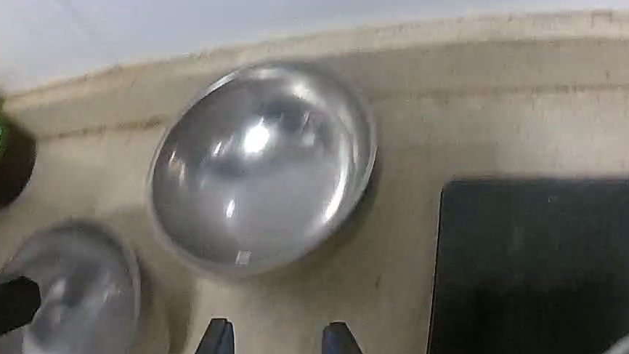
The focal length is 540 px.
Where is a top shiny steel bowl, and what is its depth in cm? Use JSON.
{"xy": [267, 161], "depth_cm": 27.6}
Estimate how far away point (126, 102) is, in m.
0.357
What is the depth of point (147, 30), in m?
0.312
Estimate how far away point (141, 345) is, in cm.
24.0
